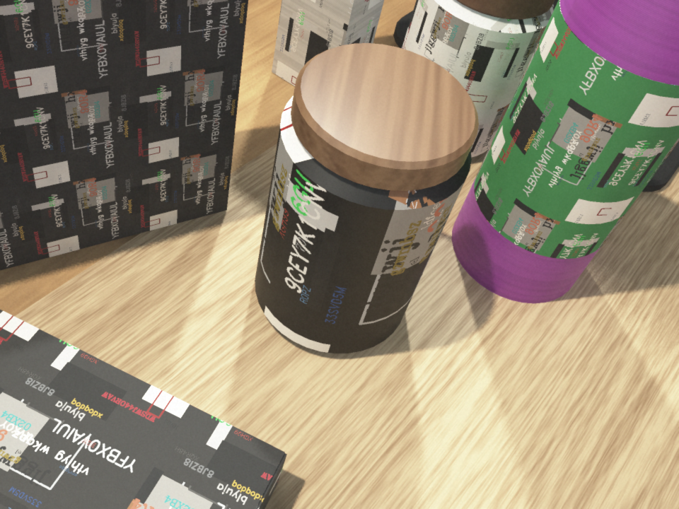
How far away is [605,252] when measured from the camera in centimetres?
43.6

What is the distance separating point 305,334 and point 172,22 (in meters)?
0.148

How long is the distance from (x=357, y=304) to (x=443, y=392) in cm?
7.2

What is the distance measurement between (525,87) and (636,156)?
0.058 meters

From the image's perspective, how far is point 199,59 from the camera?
1.021 feet

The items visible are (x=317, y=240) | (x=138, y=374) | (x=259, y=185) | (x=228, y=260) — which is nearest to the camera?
(x=317, y=240)

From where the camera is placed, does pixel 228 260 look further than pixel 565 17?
Yes

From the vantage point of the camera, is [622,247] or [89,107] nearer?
[89,107]

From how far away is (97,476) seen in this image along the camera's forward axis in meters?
0.267

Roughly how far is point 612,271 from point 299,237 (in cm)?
21.9

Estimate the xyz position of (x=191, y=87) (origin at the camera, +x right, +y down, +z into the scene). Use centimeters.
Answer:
(-6.5, -7.3, 32.1)

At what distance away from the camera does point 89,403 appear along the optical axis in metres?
0.284

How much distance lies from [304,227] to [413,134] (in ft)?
0.190

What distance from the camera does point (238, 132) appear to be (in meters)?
0.442

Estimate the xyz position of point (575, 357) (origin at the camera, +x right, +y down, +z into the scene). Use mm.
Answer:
(123, 54, 383)

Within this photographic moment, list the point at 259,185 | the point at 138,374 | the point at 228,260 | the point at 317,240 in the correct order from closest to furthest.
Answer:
1. the point at 317,240
2. the point at 138,374
3. the point at 228,260
4. the point at 259,185

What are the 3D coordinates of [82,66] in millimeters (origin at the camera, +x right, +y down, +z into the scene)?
(-101, -73, 286)

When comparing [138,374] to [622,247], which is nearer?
[138,374]

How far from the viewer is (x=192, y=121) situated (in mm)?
337

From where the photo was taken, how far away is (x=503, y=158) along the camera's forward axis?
35.4cm

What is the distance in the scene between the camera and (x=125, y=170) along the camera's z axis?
0.340 metres

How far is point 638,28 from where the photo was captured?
0.273 m

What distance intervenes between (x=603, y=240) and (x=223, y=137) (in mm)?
197
